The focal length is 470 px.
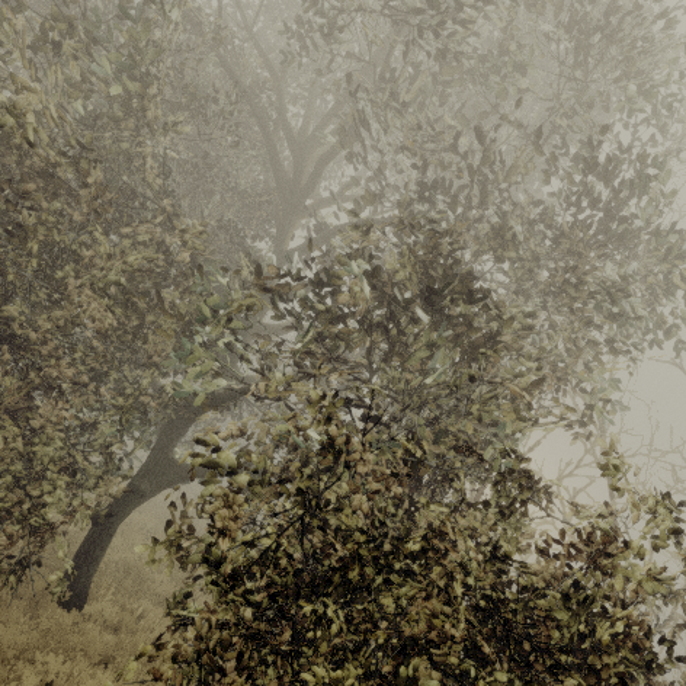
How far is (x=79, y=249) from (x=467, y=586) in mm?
5390

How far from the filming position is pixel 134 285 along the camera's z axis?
665cm

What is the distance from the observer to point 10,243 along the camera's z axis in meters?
5.13

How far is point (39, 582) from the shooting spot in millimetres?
7098

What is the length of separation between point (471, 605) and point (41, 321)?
526 cm

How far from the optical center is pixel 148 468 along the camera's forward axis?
8.27 m

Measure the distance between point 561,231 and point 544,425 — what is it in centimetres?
276

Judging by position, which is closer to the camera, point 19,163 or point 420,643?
point 420,643

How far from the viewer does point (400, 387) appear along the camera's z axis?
4962 mm

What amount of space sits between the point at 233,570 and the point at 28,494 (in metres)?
5.05

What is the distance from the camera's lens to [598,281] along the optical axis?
5.57 metres

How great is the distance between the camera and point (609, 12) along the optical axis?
6293mm

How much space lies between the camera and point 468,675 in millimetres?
2765

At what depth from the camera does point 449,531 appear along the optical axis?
2.71 m

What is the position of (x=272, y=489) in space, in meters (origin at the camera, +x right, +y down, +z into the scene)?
(-0.66, 1.39, 4.37)

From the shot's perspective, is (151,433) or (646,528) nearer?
(646,528)

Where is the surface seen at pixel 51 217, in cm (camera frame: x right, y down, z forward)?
(-312, -133, 526)

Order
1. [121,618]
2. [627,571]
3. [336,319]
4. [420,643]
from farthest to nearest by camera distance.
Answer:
[121,618], [336,319], [420,643], [627,571]

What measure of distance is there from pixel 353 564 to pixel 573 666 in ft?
6.27

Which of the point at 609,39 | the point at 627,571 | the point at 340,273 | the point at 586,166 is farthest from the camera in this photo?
the point at 609,39

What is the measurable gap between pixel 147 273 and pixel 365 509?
502 cm

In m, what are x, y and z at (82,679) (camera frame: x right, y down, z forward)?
(-3.22, 4.19, 5.72)

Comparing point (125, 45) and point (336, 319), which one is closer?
point (336, 319)
